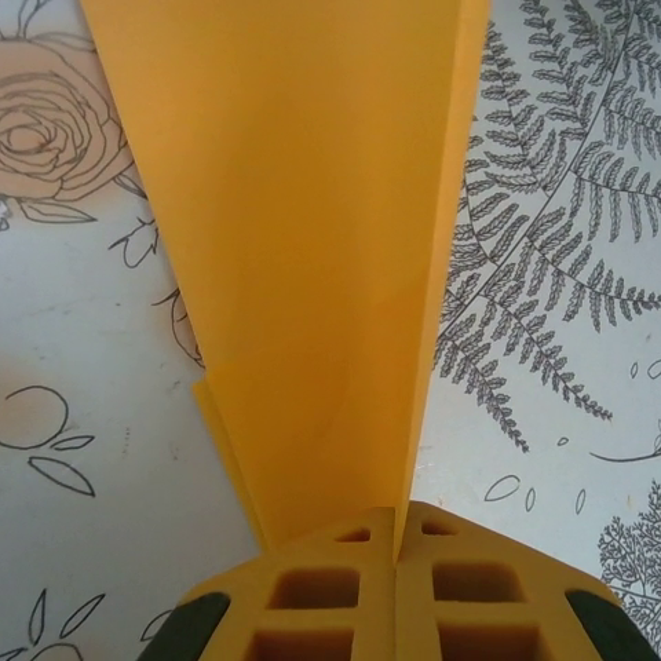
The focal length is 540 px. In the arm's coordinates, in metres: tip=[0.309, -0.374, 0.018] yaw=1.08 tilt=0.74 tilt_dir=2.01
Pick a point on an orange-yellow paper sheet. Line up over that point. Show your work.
Orange-yellow paper sheet: pixel (298, 130)
Where the gripper would land: (372, 522)
Offset right in the image ≈ -0.019 m
Offset up in the image ≈ 0.066 m
Image right, in the arm's axes = (cos(yaw), sin(yaw)) = (cos(1.08), sin(1.08)) = (0.471, 0.882)
Image up, in the arm's axes = (-sin(yaw), cos(yaw)) = (-0.882, 0.471)
Move = offset right × image right + offset up × image up = -0.019 × (0.471, 0.882) + 0.066 × (-0.882, 0.471) = (-0.067, 0.014) m
Goal = tip + move = (0.309, -0.374) + (-0.067, 0.014) = (0.242, -0.360) m
Distance to move = √((-0.067)² + 0.014²) = 0.068 m
Lined up already (within 0.02 m)? 0.068 ≥ 0.02, so no
